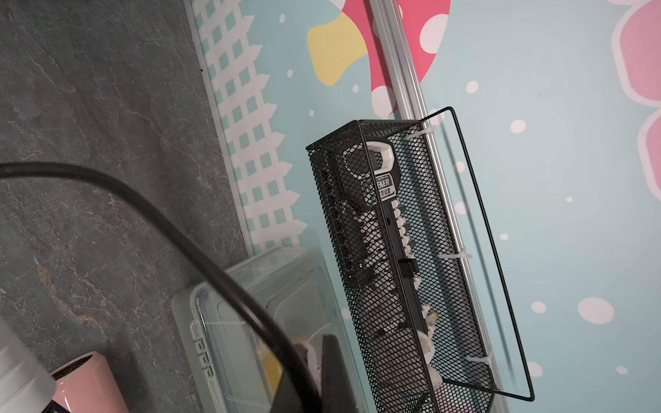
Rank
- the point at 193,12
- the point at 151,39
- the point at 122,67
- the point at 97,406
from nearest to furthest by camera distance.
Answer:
the point at 97,406, the point at 122,67, the point at 151,39, the point at 193,12

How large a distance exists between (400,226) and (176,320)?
395 mm

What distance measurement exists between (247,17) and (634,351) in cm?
79.2

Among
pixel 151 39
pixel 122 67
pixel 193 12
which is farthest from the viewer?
pixel 193 12

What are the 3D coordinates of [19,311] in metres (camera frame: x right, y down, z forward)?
(-0.390, 0.124, 0.311)

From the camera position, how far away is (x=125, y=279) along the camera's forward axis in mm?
411

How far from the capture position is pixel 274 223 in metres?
0.62

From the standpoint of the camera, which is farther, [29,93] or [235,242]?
[235,242]

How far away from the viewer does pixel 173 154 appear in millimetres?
518

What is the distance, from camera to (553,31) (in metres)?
0.36

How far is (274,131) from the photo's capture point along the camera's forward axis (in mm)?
586

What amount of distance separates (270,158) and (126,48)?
32.5cm

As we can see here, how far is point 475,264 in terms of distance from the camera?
0.43 metres

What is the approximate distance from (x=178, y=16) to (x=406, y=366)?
2.482 ft

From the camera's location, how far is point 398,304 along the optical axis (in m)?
0.32

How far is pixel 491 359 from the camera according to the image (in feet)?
1.35

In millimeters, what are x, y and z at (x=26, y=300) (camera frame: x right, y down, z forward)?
(-389, 112, 317)

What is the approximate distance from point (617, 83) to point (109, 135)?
699 millimetres

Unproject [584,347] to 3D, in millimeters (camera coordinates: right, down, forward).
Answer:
(327, 171, 385)

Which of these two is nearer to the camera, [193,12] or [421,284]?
[421,284]

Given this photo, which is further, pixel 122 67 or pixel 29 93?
pixel 122 67

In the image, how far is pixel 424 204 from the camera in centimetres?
41.9

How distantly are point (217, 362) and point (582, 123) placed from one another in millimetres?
567
